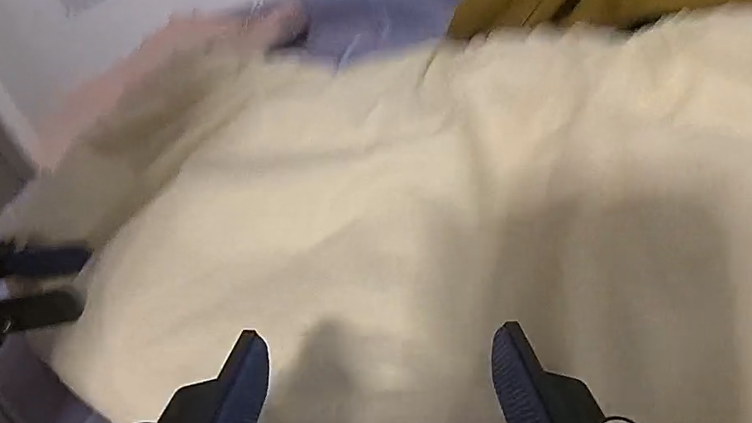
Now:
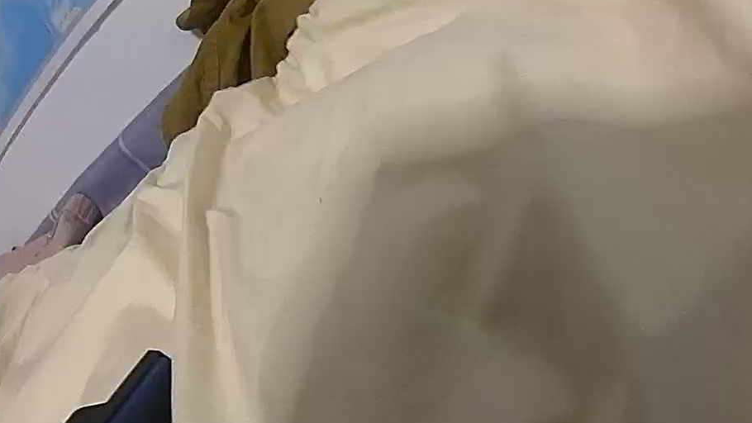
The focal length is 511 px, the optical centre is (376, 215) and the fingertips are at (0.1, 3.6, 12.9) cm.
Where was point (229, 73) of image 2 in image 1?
[552, 4]
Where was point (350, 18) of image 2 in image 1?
[732, 64]
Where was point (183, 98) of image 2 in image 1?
out of view
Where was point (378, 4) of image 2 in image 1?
out of view
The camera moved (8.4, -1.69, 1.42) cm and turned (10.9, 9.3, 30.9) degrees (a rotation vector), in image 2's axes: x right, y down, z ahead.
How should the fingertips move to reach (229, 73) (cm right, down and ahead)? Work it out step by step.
Same point in image 1: (552, 4)
Lens distortion: too large to triangulate
Estimated depth ~ 29.0 cm
Right of the camera ~ -8.9 cm
Down from the camera ~ -8.5 cm
Offset = (right, down, depth) - fingertips = (-8.9, -8.5, 29.0) - (0.1, 3.6, 12.9) = (-9.0, -12.1, 16.1) cm
Between the fingers? no
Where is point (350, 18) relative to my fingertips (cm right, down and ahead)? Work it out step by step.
Same point in image 1: (732, 64)
Lens distortion: too large to triangulate
Estimated depth ~ 18.1 cm
Right of the camera ~ -1.0 cm
Down from the camera ~ -7.4 cm
Offset = (right, down, depth) - fingertips = (-1.0, -7.4, 18.1) - (0.1, 3.6, 12.9) = (-1.1, -11.0, 5.2) cm
Between the fingers? no
